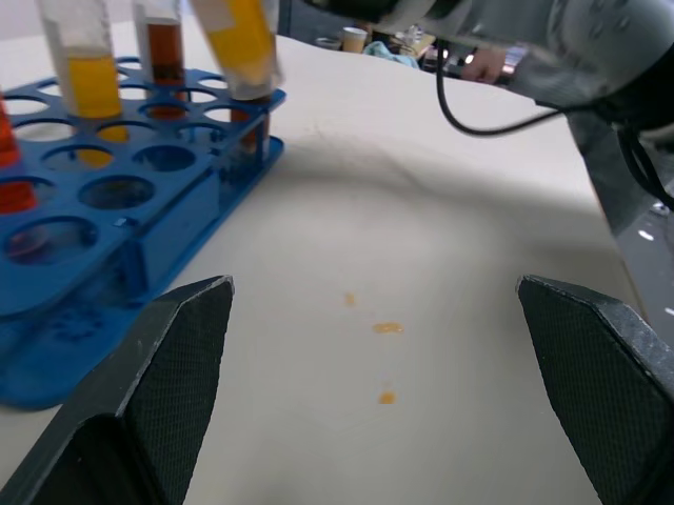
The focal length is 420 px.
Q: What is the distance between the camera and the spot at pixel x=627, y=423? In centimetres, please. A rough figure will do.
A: About 6 cm.
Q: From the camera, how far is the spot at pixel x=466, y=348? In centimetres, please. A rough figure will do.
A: I'd say 19 cm.
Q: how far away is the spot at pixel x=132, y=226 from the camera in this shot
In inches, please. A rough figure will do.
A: The camera is 6 in from the spot at pixel x=132, y=226.
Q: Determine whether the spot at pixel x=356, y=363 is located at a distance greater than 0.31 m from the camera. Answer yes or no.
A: No
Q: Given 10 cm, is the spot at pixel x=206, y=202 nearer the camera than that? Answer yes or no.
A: No
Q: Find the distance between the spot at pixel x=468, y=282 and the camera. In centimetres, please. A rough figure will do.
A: 23 cm from the camera.
